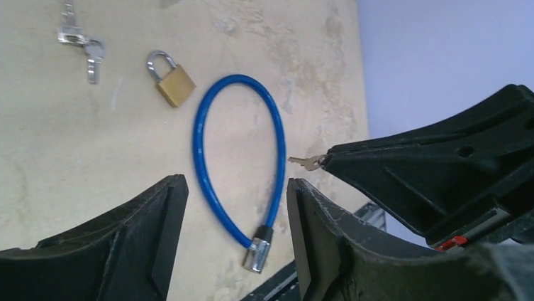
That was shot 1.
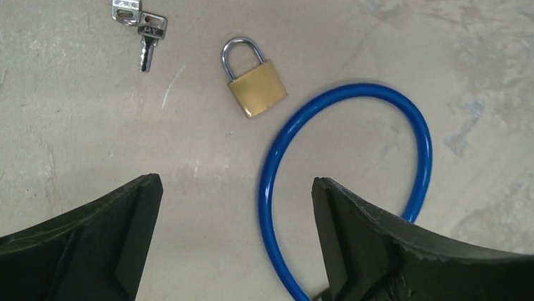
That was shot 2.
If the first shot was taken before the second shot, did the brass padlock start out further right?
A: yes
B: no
B: no
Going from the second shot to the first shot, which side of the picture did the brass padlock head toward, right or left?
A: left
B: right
A: left
